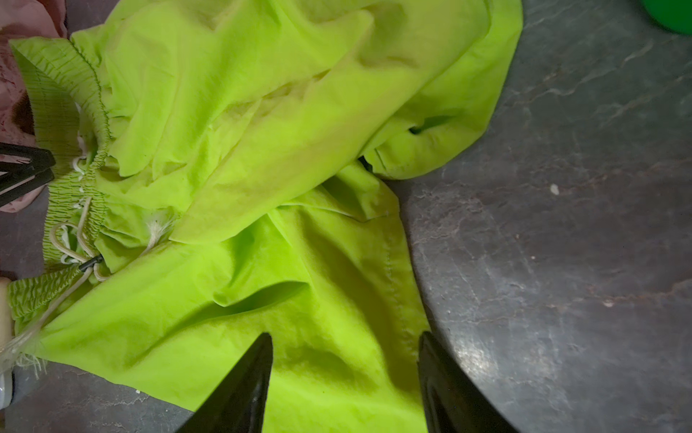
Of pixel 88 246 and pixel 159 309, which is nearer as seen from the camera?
pixel 159 309

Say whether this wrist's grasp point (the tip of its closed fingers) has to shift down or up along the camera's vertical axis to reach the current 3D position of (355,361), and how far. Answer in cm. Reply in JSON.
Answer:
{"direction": "down", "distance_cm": 3.7}

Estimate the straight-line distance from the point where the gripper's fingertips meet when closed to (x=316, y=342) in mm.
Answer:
83

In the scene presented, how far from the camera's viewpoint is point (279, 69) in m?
0.192

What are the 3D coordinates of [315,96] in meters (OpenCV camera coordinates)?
(-0.016, -0.063, 0.145)

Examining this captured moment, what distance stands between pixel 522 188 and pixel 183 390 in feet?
1.032

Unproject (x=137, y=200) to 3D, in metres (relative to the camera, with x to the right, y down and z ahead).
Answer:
(-0.212, -0.009, 0.251)

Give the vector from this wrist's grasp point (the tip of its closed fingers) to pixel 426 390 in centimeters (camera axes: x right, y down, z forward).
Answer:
(3.1, 1.0, -0.7)

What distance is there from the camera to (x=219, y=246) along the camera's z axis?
0.645 ft

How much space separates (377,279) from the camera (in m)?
0.161

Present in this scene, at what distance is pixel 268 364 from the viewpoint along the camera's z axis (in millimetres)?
91

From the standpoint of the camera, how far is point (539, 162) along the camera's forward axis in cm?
14.8

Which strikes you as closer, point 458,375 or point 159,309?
point 458,375

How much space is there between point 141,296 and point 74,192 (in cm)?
16.5

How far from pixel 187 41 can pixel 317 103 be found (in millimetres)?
137

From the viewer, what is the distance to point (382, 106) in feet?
0.455

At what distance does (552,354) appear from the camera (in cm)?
14.5

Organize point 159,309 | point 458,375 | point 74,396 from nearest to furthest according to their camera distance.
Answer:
point 458,375 → point 159,309 → point 74,396

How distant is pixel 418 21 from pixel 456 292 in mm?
158

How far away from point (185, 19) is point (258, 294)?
217mm

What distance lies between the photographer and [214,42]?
19.0 cm

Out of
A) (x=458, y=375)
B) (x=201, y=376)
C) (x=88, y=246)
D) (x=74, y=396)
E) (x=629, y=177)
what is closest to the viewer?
(x=458, y=375)

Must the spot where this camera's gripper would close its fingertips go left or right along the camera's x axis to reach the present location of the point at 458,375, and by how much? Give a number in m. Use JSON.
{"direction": "right", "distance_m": 0.035}

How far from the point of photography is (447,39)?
13.4 cm

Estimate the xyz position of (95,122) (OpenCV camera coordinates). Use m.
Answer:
(-0.296, -0.099, 0.291)

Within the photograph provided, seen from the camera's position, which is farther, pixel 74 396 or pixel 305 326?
pixel 74 396

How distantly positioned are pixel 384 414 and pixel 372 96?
0.181m
